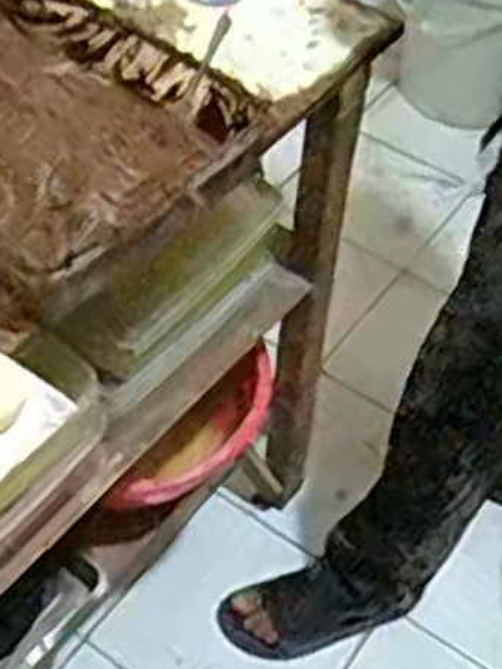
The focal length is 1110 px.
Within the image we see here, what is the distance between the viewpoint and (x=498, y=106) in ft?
8.053

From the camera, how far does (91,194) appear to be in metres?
0.937

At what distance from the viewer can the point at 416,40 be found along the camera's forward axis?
2.457 metres

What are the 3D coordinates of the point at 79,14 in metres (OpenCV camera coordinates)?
(-0.172, -0.322, 1.090)

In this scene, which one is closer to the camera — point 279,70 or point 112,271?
point 112,271

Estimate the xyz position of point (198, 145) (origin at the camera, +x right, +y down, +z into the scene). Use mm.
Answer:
(-48, -174, 1010)

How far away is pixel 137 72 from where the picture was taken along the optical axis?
41.89 inches

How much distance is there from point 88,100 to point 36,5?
0.168 meters

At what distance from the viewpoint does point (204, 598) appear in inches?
56.21

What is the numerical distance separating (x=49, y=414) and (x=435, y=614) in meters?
0.774

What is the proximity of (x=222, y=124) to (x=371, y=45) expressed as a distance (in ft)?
0.826

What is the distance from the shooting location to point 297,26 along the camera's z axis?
3.862ft

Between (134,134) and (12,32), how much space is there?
9.21 inches

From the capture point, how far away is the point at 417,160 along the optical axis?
8.094ft

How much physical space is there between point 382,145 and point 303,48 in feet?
4.488

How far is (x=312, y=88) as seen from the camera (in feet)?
3.576

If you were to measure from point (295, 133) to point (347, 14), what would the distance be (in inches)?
5.66

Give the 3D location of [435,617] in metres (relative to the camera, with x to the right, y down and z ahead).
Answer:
(0.226, 0.345, 1.410)

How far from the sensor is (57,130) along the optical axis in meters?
0.974
